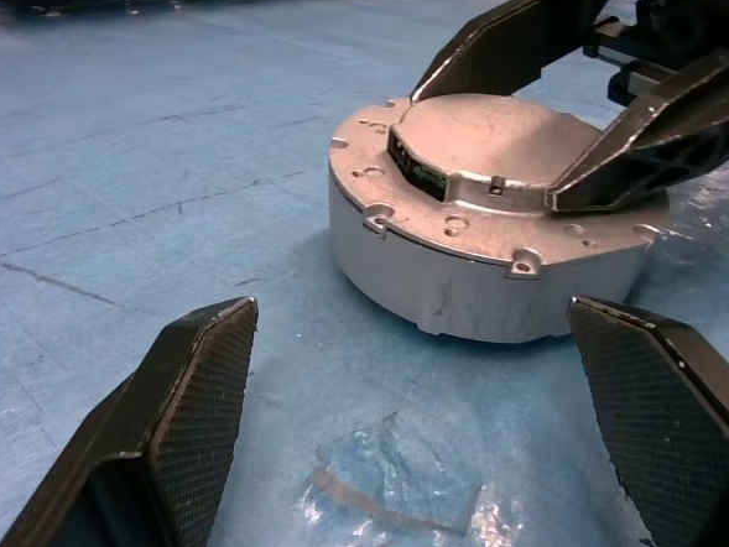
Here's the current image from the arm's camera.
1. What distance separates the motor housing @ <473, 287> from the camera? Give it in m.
0.11 m
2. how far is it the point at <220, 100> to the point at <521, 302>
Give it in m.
0.22 m
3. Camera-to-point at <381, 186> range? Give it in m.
0.13 m
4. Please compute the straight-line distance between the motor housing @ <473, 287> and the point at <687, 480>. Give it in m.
0.06 m
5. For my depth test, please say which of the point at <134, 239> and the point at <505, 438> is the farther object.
the point at <134, 239>
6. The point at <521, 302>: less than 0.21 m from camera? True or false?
true
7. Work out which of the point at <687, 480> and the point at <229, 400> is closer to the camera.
the point at <687, 480>
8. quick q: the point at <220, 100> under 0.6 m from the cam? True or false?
true
